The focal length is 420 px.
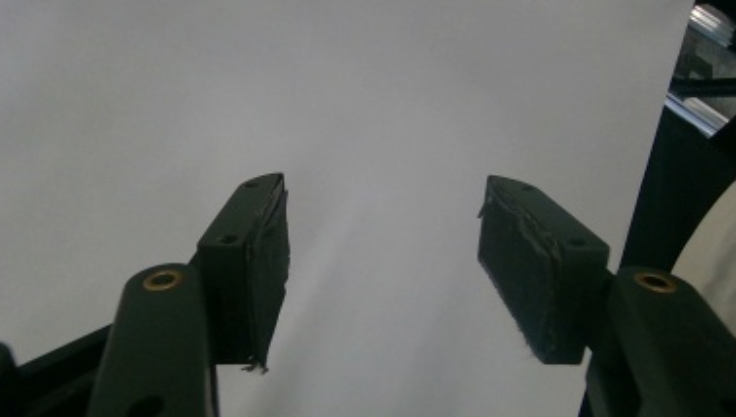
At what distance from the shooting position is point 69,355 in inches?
2.65

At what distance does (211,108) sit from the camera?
190 millimetres

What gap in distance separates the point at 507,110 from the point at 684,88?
128.1 cm

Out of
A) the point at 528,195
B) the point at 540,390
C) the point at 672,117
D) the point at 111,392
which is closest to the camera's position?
the point at 111,392

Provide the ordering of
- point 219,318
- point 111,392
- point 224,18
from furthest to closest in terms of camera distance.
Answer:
point 224,18 > point 219,318 > point 111,392

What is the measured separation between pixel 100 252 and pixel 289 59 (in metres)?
0.12

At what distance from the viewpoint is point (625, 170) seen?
245 mm

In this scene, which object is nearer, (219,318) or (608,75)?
(219,318)

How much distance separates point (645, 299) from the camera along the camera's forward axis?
0.07 metres

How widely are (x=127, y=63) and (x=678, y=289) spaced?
212mm

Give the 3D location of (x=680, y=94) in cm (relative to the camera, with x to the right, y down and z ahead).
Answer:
(88.2, -32.1, 121.0)

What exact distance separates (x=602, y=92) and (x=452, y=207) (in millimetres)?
136

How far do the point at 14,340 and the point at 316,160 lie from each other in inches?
5.14

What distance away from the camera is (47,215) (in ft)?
0.52

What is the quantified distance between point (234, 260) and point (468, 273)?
142 millimetres

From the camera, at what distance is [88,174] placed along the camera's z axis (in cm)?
16.6

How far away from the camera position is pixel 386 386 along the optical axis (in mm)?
170

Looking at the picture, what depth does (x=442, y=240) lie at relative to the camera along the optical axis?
198 mm

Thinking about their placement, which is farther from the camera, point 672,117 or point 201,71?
point 672,117

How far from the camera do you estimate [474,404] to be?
0.18 m

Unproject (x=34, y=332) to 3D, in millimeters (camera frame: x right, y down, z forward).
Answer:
(-117, 43, 144)

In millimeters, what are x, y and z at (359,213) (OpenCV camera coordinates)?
(-4, 2, 192)

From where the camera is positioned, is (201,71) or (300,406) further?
(201,71)
